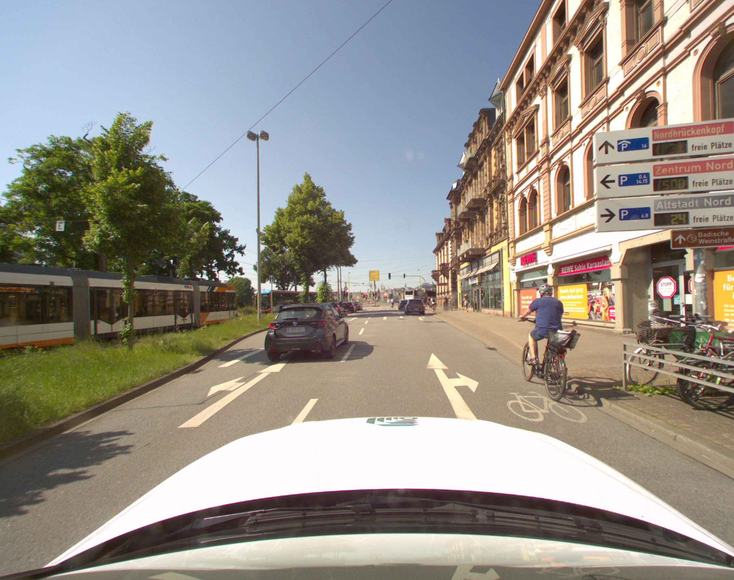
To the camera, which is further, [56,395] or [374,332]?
[374,332]

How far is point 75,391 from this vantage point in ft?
17.6

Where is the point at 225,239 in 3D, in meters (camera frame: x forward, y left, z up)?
(53.32, 22.83, 8.03)

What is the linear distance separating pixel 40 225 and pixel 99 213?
21.2 m

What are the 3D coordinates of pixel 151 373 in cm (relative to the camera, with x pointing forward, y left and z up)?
(676, 441, -172)

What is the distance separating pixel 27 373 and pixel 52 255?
27.6m

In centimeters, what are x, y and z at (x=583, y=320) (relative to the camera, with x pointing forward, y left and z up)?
(1300, -944, -130)

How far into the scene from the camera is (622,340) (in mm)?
4577

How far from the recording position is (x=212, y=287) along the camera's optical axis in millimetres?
23947

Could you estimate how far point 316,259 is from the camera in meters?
33.2

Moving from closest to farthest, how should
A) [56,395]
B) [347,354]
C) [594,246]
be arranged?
[56,395], [347,354], [594,246]

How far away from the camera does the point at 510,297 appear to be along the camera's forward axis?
20931 mm

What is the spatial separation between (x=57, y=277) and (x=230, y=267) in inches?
2023

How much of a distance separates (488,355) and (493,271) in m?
17.2

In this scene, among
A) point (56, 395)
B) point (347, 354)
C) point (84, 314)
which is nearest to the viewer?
point (56, 395)

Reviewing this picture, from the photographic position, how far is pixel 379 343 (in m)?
10.8

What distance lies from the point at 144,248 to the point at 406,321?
1418 cm

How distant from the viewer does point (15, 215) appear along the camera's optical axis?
24.9m

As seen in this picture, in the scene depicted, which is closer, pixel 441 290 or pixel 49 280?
pixel 49 280

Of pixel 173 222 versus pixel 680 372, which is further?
pixel 173 222

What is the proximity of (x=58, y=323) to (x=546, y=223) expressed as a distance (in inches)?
911

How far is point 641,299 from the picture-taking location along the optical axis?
1042cm

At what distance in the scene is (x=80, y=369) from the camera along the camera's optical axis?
5.93 m
